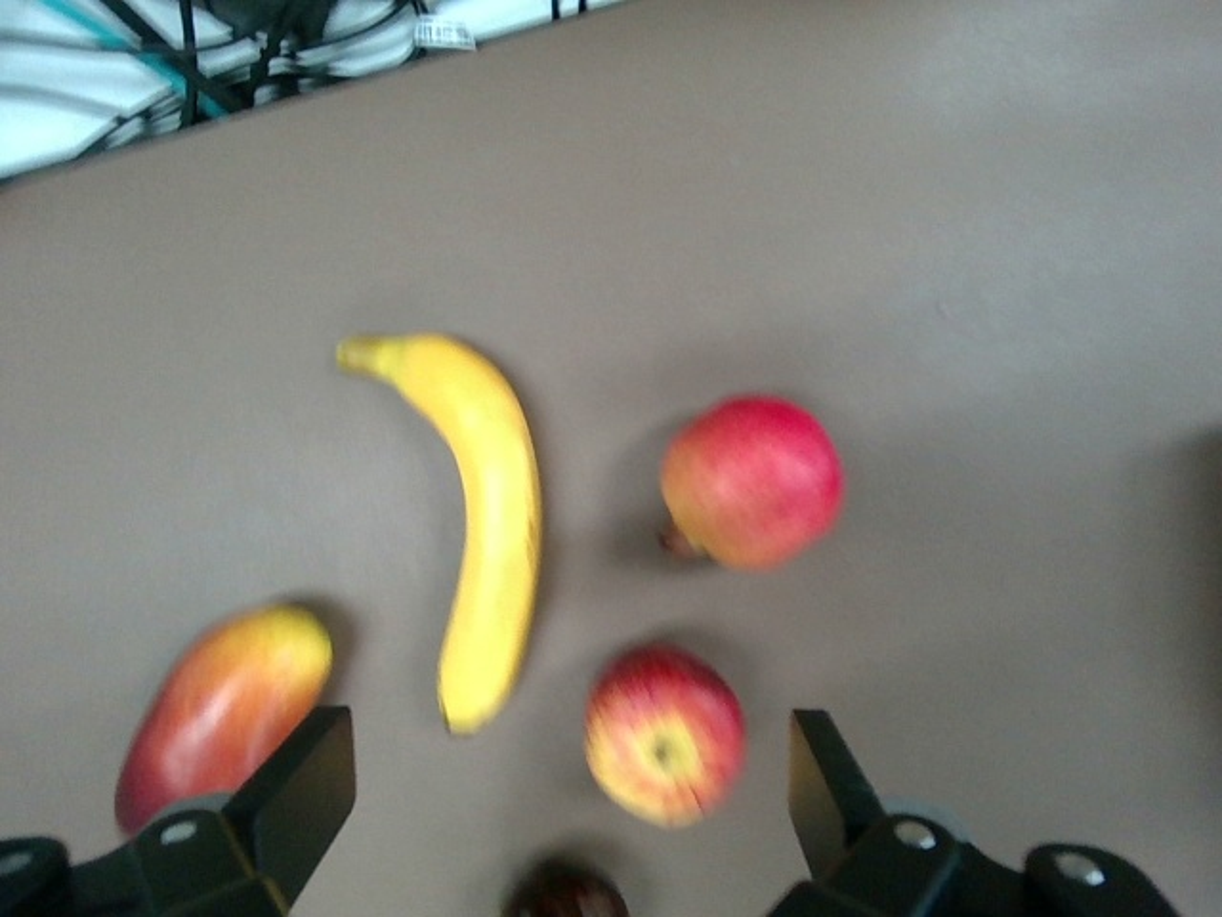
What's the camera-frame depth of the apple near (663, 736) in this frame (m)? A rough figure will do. 0.31 m, roughly.
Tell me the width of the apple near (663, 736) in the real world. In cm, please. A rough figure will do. Roughly 7 cm.
